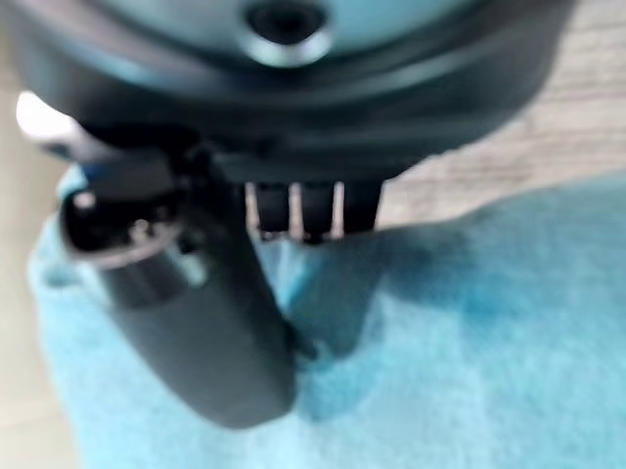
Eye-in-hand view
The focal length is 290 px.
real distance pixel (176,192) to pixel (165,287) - 2.1cm
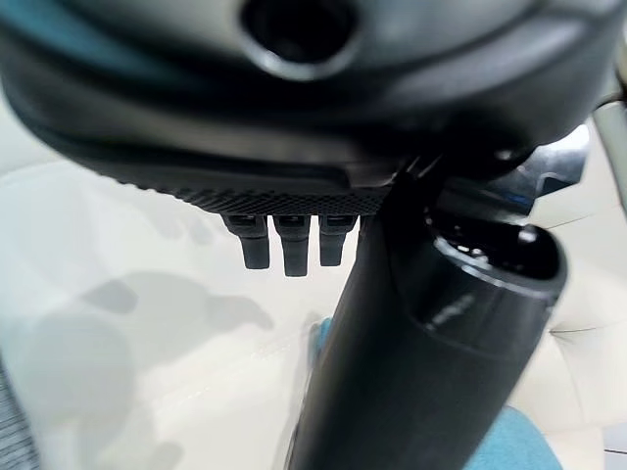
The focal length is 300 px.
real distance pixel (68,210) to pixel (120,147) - 23.4cm
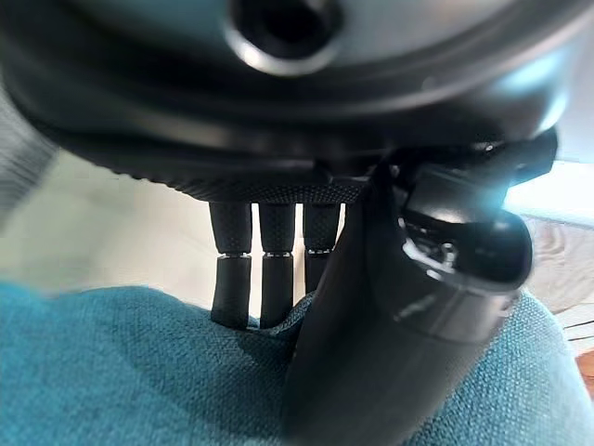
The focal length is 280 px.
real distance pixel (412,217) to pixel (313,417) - 6.1cm
